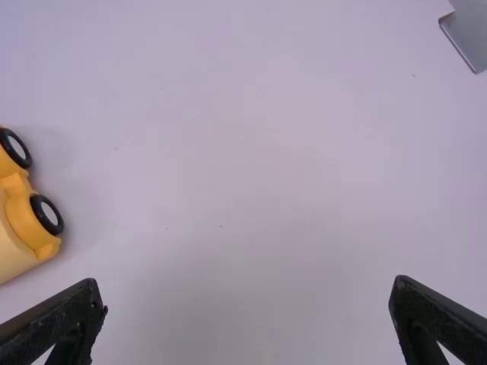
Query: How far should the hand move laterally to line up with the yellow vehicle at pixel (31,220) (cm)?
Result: left: 11.6 centimetres
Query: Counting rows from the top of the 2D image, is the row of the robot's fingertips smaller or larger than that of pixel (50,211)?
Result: larger
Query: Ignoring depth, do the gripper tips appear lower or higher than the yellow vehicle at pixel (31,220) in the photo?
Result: lower
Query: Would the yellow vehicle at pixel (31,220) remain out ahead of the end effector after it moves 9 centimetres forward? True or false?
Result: false
